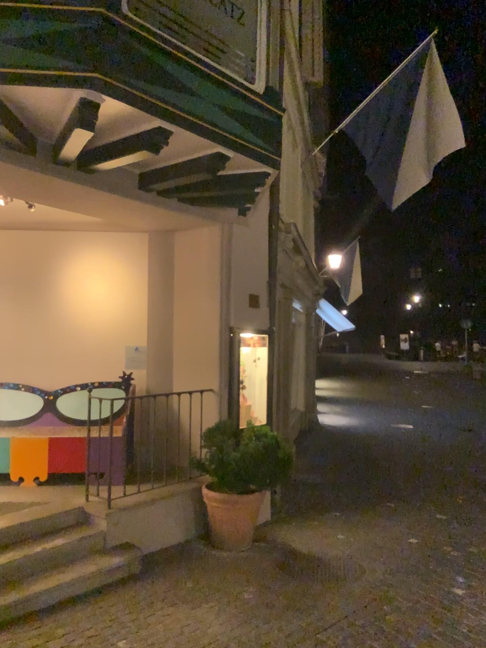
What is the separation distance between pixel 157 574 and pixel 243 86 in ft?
11.9

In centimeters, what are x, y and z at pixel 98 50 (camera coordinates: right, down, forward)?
(-80, -149, 302)

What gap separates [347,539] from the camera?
4.75 metres

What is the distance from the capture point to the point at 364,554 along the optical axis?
14.6 ft

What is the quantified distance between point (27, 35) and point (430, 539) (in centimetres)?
493

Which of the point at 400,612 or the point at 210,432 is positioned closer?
the point at 400,612

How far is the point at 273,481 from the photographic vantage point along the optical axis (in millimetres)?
4715

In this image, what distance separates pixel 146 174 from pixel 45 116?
36.7 inches

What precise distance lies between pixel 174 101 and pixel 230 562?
338cm

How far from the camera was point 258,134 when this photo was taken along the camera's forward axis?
13.5 ft

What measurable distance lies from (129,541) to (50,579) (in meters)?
0.77

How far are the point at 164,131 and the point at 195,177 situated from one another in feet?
2.30

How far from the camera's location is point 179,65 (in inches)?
136

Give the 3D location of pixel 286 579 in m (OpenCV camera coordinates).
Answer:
(0.32, 1.91, 3.93)

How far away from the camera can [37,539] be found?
3.84 m

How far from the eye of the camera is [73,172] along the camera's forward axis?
387 centimetres

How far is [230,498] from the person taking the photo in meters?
4.53

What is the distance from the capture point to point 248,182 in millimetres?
4441

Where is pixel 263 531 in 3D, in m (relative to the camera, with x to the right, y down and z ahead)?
(0.19, 1.92, 4.83)
